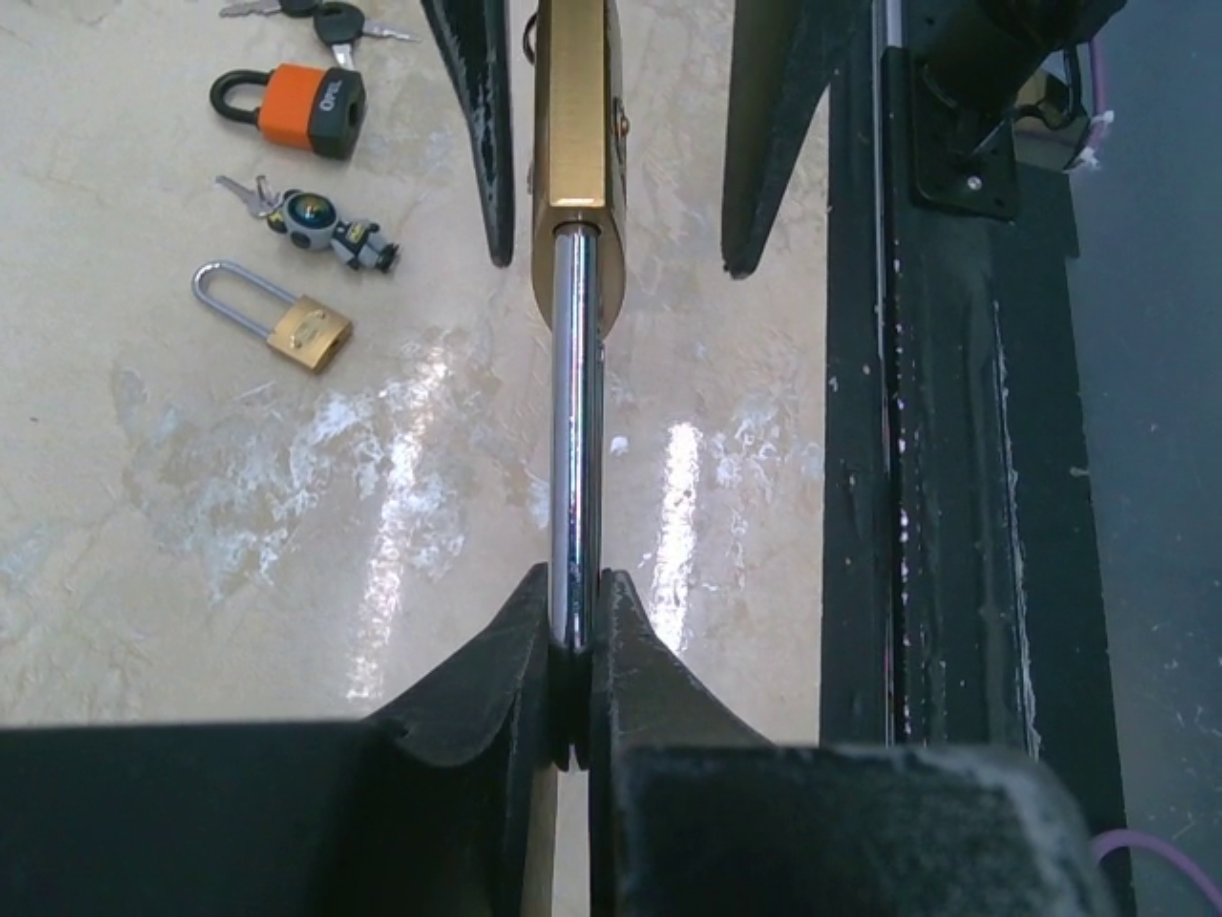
(1) Distance of the small brass padlock at 312,333 relative to the orange padlock at 312,109? (in cm)
Solution: 12 centimetres.
